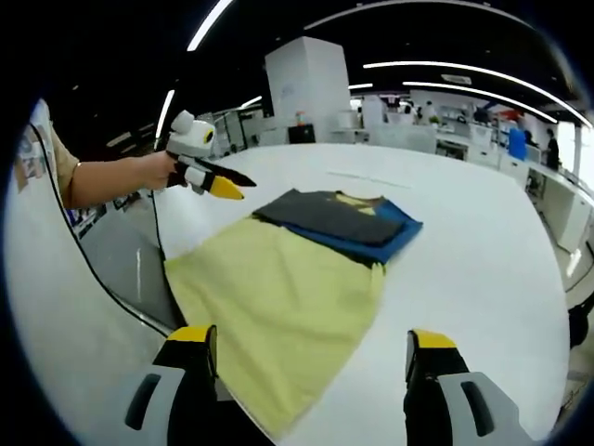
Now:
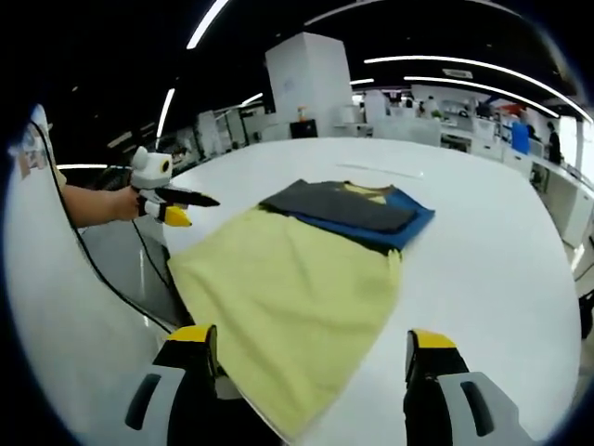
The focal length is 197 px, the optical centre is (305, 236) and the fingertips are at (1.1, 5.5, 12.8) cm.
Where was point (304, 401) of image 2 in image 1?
[287, 404]
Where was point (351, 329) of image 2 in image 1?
[332, 339]
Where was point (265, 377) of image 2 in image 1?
[253, 381]
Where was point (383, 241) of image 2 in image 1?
[368, 254]
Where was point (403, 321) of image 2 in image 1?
[384, 332]
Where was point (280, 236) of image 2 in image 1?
[271, 246]
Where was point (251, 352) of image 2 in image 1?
[240, 358]
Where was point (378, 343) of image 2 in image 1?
[356, 353]
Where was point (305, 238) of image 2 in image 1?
[294, 249]
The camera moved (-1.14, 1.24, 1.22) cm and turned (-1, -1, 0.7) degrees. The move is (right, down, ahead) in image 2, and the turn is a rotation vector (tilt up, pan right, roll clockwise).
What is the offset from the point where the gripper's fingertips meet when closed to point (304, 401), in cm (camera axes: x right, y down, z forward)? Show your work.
Same point in image 1: (287, 404)
Lens distortion: too large to triangulate
Depth by eye ~ 11.4 cm
Right of the camera ~ -0.1 cm
Down from the camera ~ 12.9 cm
Offset = (right, down, depth) - fingertips = (-0.1, 12.9, 11.4) - (1.1, 5.5, 12.8) = (-1.2, 7.4, -1.4) cm
Would closing now pinch that exact spot? no
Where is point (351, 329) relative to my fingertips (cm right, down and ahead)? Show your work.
Same point in image 1: (332, 339)
Lens distortion: small
Corrected for the turn = (332, 339) rotated by (1, 1, -0.7) degrees = (336, 335)
Shift in x = 336 - 351 = -15 px
Pixels from centre = 336 - 305 = 31 px
Depth = (focal length * move right - pixels from centre * move ahead) / shift = (197 * (-1.14) - 31 * 1.22) / (-15) = (-224.58 - 37.82) / (-15) = -262.4 / (-15) = 17.5 cm
Right of the camera ~ 4.5 cm
Down from the camera ~ 9.1 cm
Offset = (right, down, depth) - fingertips = (4.5, 9.1, 17.5) - (1.1, 5.5, 12.8) = (3.4, 3.6, 4.7) cm
Would closing now pinch that exact spot? no
